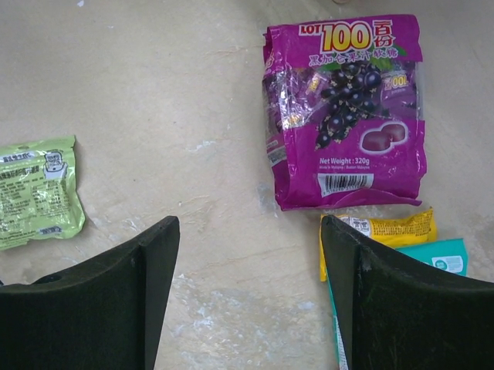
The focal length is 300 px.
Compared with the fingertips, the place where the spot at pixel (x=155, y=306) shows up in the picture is lower.
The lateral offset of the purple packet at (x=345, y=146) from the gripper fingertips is 80 millimetres to the right.
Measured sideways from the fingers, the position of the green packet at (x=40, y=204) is 195 millimetres to the left.
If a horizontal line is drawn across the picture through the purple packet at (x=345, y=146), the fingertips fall below it.
